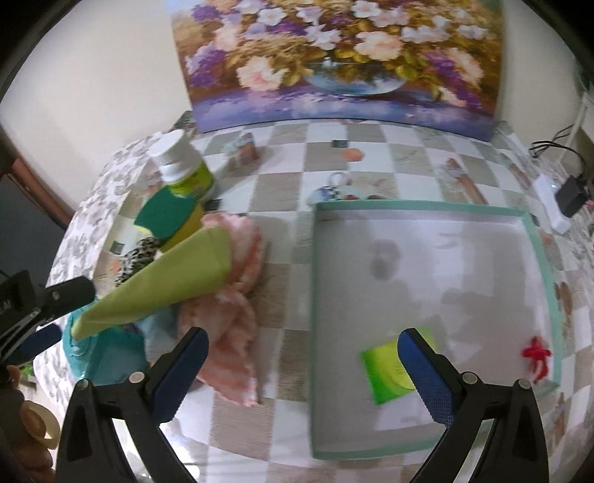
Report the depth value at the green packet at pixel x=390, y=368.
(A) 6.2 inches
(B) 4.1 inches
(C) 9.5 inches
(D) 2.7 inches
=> (A)
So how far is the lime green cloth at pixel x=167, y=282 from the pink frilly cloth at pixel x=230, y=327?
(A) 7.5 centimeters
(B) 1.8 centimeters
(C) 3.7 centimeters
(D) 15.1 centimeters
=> (A)
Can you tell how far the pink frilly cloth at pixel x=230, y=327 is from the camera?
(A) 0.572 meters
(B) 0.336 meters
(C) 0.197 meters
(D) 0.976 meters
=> (C)
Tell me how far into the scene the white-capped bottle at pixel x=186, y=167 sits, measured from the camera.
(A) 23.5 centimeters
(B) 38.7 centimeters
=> (A)
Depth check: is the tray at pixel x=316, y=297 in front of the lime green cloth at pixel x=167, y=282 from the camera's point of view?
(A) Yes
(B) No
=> (B)
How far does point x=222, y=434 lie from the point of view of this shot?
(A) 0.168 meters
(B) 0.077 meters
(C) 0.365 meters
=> (A)
